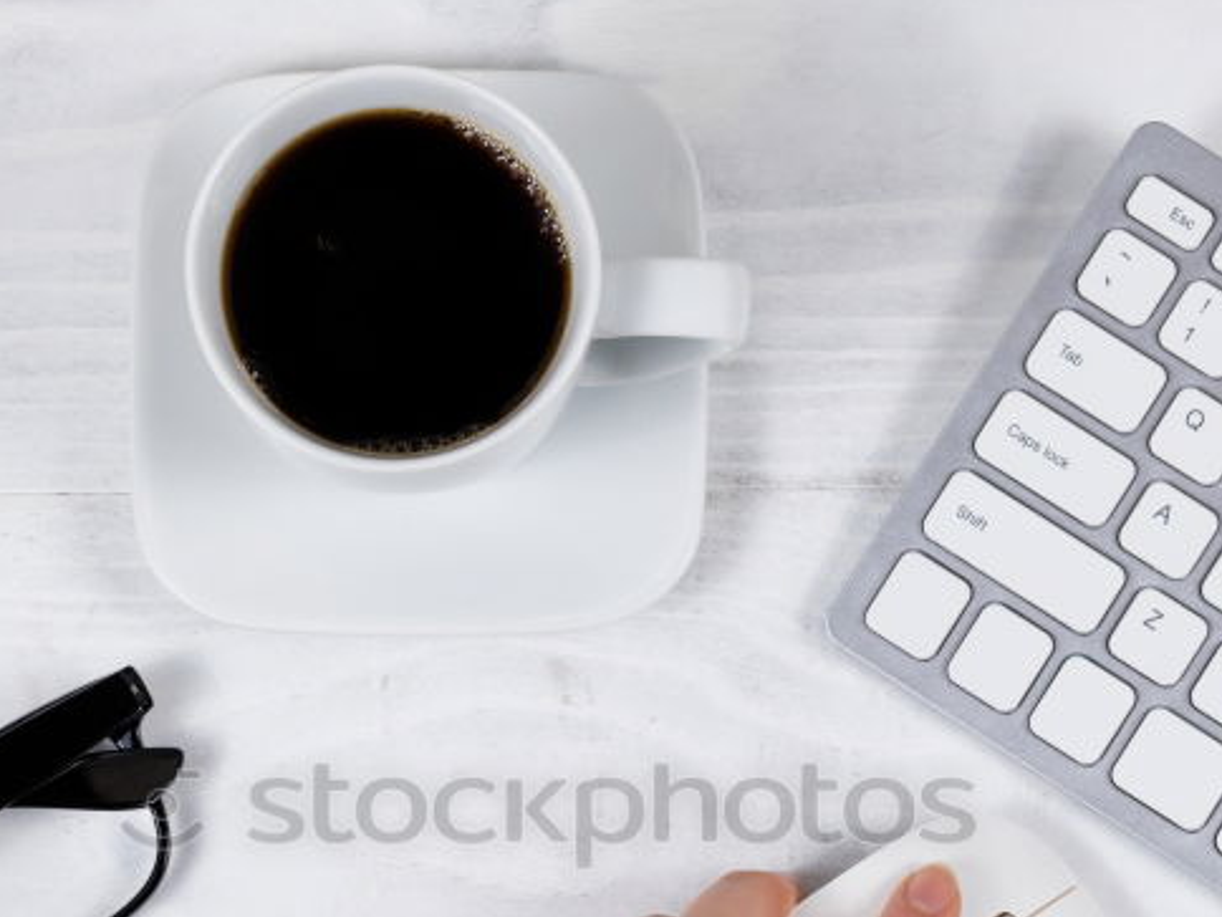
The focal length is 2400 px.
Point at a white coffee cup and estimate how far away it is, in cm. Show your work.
Location: (594, 309)
Edge pixels: (190, 213), (735, 344)
Size in pixels = √((735 - 190)² + (344 - 213)²) = 561 px
Real size ≈ 9.9 cm
Distance from the camera = focal length × real size / size in pixels = 2400 × 9.9 / 561 = 42.4 cm
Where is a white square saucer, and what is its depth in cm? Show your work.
Location: (438, 536)
Edge pixels: (140, 506), (700, 370)
Size in pixels = √((700 - 140)² + (506 - 370)²) = 576 px
Real size ≈ 11.2 cm
Distance from the camera = focal length × real size / size in pixels = 2400 × 11.2 / 576 = 46.7 cm
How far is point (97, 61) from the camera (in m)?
0.490
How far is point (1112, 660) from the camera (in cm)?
46.7
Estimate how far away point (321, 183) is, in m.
0.430
